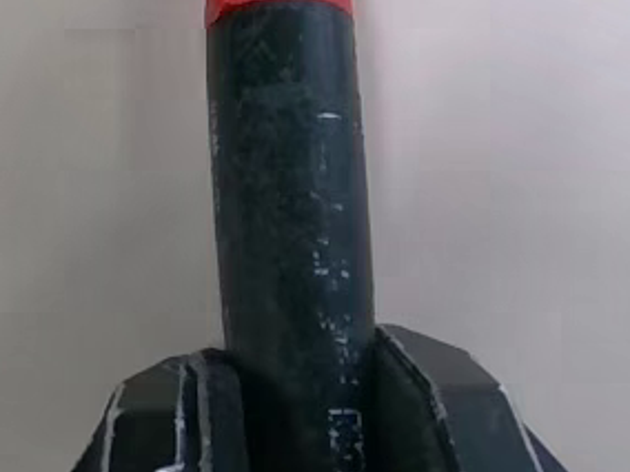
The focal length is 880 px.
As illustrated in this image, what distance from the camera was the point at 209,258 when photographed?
0.339 ft

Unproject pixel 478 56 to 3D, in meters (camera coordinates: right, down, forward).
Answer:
(0.021, -0.023, 0.118)

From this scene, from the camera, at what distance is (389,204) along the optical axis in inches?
4.28

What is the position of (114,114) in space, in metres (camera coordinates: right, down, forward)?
(-0.025, -0.015, 0.108)

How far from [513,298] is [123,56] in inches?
2.24

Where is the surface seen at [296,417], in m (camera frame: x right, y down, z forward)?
(-0.002, 0.017, 0.083)

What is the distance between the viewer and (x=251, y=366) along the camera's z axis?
86 mm

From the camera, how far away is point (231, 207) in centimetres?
9.3

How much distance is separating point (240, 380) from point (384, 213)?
1.25 inches

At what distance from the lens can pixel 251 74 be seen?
3.72 inches

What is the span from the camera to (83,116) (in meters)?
0.11

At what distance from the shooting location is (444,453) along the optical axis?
0.07m

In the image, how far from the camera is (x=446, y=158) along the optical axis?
4.40 inches

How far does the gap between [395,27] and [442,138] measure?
16 mm

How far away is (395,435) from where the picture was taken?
8.0cm

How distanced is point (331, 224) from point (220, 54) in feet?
0.08
